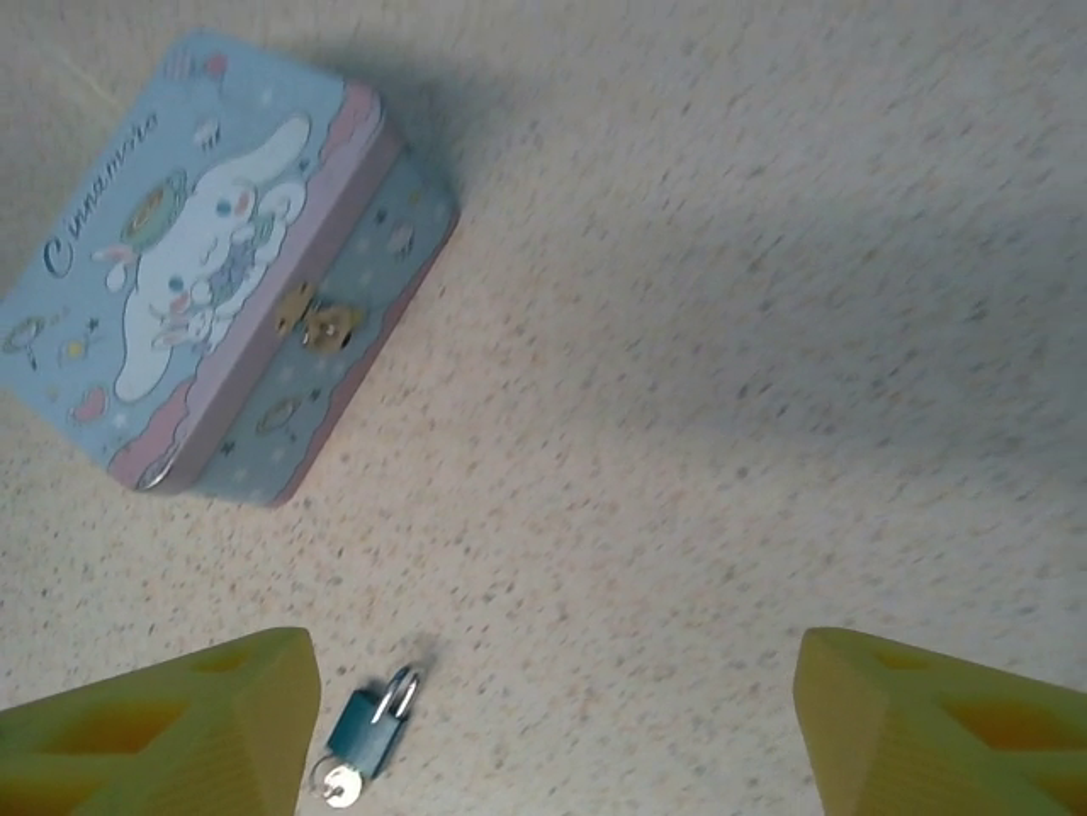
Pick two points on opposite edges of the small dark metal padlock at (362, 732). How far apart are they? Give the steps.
Physical span ≈ 2.4 cm
Endpoints: (338, 719), (392, 748)
Span in pixels = √((392 - 338)² + (748 - 719)²) = 61 px
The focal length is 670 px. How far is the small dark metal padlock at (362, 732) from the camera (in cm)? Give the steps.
Distance from the camera = focal length × physical span / span in pixels = 670 × 2.4 / 61 = 26.4 cm
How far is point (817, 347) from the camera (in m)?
0.254
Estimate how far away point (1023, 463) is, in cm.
22.4
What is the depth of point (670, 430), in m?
0.262
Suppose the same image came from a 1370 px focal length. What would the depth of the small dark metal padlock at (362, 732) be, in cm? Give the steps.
Distance from the camera = focal length × physical span / span in pixels = 1370 × 2.4 / 61 = 53.9 cm
